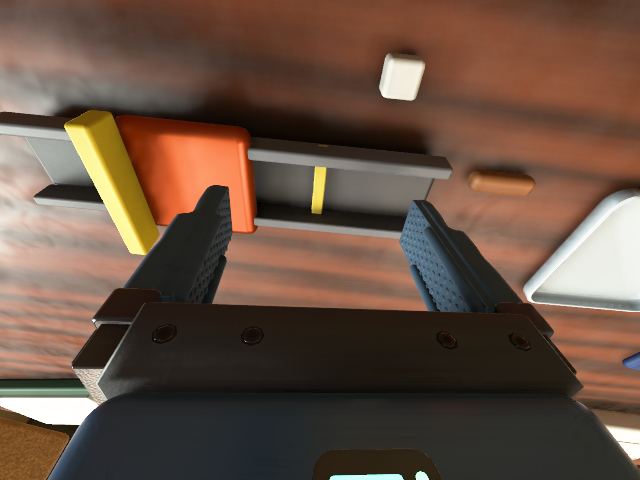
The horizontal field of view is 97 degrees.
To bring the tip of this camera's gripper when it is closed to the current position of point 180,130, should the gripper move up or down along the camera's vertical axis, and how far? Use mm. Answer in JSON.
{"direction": "up", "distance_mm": 49}

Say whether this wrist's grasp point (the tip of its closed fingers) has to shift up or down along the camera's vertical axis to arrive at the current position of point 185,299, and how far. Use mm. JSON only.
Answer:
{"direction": "down", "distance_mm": 30}

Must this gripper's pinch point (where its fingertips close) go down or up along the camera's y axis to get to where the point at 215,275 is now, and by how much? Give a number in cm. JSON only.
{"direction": "down", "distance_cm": 2.8}

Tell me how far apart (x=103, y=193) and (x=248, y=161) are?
84 mm

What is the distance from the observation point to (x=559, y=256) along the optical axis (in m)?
0.248

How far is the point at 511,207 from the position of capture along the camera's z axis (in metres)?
0.226

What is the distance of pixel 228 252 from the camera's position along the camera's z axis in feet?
0.905

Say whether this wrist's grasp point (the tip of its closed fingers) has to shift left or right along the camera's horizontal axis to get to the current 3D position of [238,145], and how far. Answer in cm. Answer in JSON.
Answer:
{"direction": "left", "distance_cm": 4.7}

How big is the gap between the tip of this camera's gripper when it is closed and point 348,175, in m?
0.057

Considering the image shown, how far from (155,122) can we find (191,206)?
55mm

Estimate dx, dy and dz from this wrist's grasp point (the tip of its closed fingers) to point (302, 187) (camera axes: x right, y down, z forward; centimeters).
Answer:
(-1.3, -2.5, 5.1)

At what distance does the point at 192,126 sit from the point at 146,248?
0.092m

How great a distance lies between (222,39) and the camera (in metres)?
0.159

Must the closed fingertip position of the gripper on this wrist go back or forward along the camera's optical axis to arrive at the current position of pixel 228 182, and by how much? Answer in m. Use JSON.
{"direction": "forward", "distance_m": 0.026}

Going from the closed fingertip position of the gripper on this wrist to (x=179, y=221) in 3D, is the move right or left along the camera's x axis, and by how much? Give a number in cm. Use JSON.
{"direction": "left", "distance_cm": 5.4}

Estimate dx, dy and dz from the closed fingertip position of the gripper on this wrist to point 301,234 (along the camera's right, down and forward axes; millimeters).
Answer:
(-17, 8, 103)

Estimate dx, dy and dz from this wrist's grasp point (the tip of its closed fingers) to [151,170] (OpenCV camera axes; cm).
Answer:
(-10.5, -3.0, 2.3)

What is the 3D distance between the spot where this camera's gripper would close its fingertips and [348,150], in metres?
0.052

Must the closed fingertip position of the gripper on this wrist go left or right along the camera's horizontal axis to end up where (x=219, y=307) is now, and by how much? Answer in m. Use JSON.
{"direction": "left", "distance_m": 0.023}

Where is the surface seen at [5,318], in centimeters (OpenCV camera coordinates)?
(-42.4, 10.6, 38.2)
